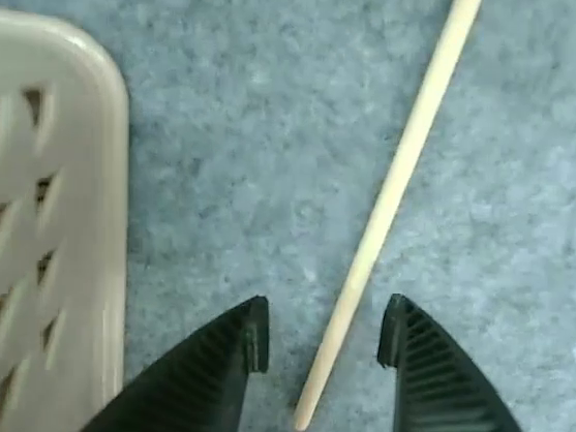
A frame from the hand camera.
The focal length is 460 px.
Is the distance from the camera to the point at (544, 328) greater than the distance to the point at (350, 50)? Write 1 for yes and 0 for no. 1
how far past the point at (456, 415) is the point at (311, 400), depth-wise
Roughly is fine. around 57 mm
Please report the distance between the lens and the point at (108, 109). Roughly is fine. around 118 mm
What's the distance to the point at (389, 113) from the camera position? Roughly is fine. around 116 mm
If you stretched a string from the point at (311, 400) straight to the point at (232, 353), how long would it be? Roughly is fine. around 47 mm
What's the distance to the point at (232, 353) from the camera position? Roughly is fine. around 106 mm
